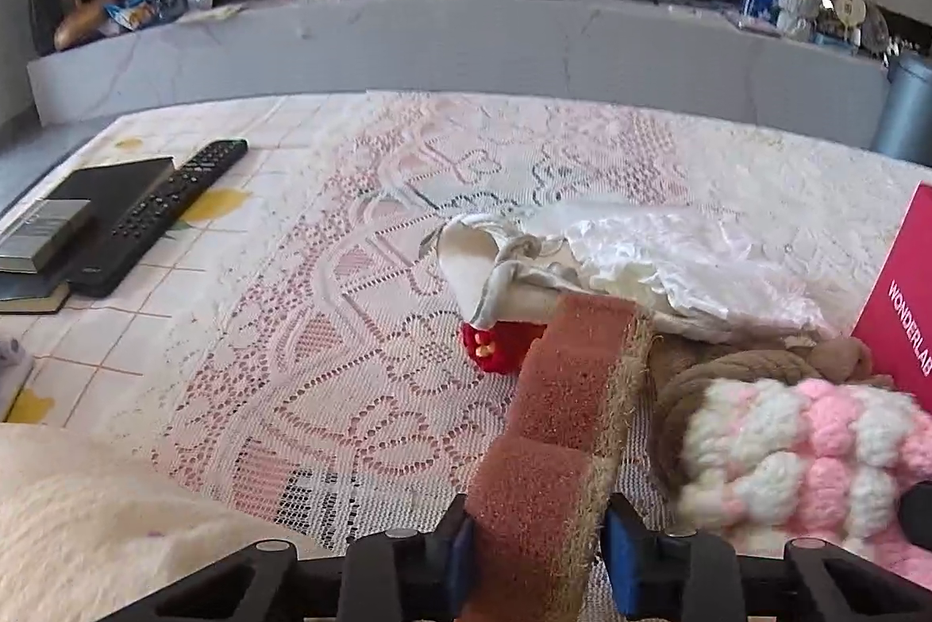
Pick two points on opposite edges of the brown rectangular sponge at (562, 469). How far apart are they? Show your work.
Actual span ≈ 3.2 cm
Endpoints: (488, 449), (614, 484)
Span in the image = √((614 - 488)² + (484 - 449)²) = 131 px
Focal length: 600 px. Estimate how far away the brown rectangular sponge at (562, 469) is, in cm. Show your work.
Depth = focal length × actual span / span in the image = 600 × 3.2 / 131 = 14.7 cm
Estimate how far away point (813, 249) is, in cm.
41.2
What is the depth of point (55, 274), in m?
0.319
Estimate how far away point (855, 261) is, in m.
0.407
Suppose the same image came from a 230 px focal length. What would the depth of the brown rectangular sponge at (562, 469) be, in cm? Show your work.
Depth = focal length × actual span / span in the image = 230 × 3.2 / 131 = 5.6 cm
